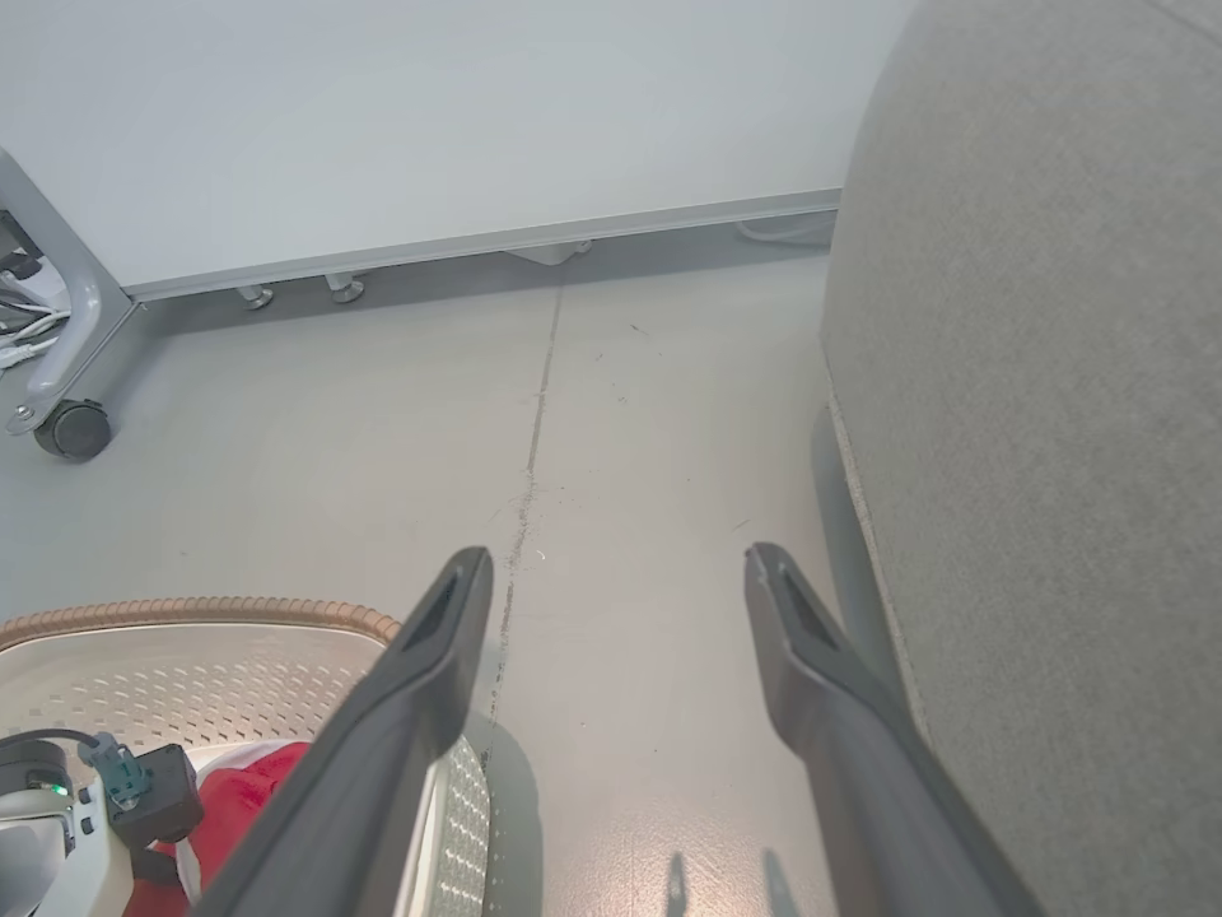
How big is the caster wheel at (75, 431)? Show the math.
Physical size: about 5.8 cm
Edges: (56, 455), (98, 405)
Size in pixels = sqrt((98 - 56)^2 + (455 - 405)^2) = 65 px
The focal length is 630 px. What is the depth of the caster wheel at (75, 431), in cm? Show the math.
Distance = focal length * physical size / size in pixels = 630 * 5.8 / 65 = 56.2 cm
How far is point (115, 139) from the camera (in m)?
0.53
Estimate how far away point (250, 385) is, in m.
0.63
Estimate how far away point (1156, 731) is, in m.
0.12
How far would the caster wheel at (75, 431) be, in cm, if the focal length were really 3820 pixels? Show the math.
Distance = focal length * physical size / size in pixels = 3820 * 5.8 / 65 = 340.9 cm
